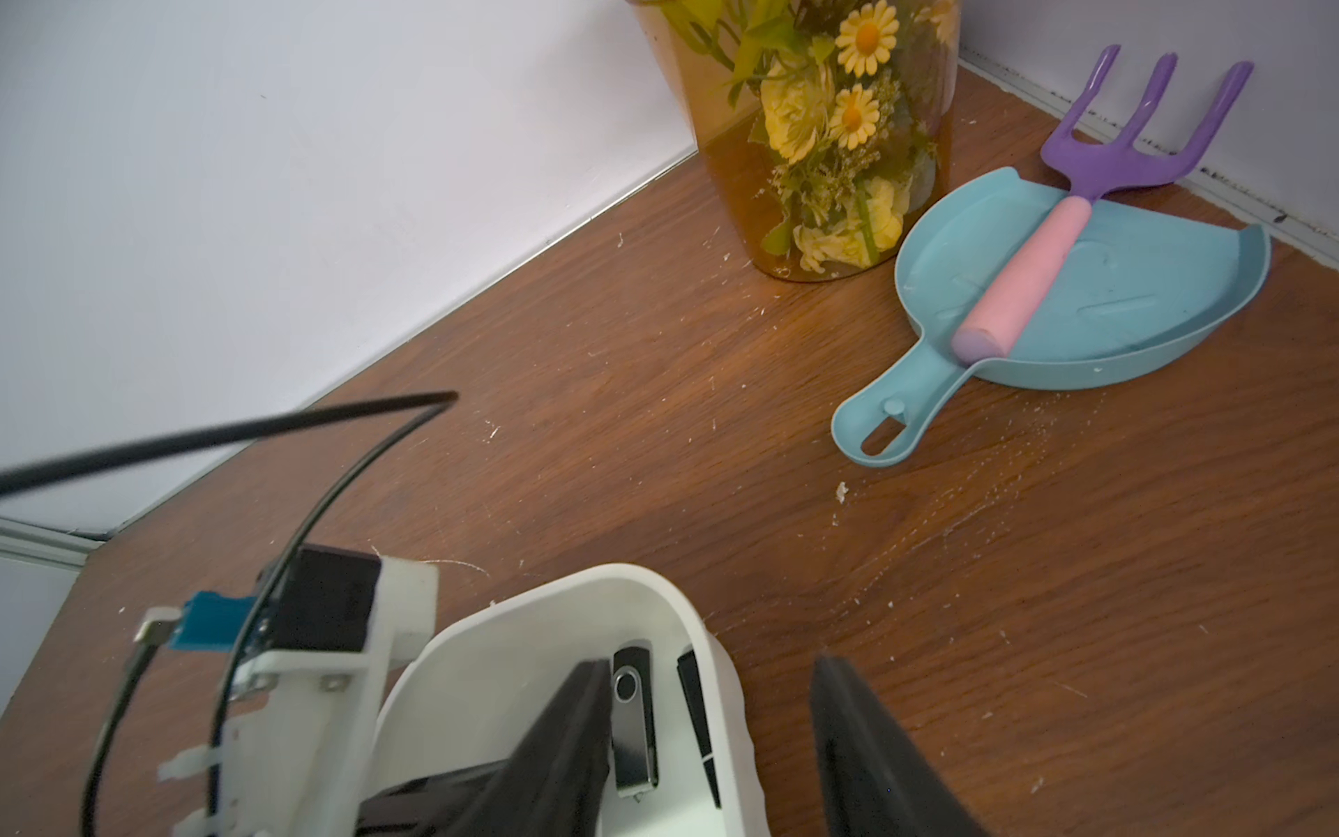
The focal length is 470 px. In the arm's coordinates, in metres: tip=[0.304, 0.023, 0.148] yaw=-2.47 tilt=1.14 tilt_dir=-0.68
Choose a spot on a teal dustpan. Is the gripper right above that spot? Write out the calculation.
Teal dustpan: at (1160, 274)
Where the gripper would land: (837, 740)
Gap right in the image ≈ 0.186 m
Gap up in the image ≈ 0.175 m
Image right, in the arm's axes = (cos(yaw), sin(yaw)) = (cos(-2.47), sin(-2.47)) = (-0.783, -0.622)
Image up, in the arm's axes = (-sin(yaw), cos(yaw)) = (0.622, -0.783)
Move = gap right × image right + gap up × image up = 0.186 × (-0.783, -0.622) + 0.175 × (0.622, -0.783) = (-0.037, -0.253) m
New position = tip + move = (0.304, 0.023) + (-0.037, -0.253) = (0.267, -0.230) m
Distance to move = √((-0.037)² + (-0.253)²) = 0.256 m
Lined up (within 0.02 m)? 0.256 ≥ 0.02, so no
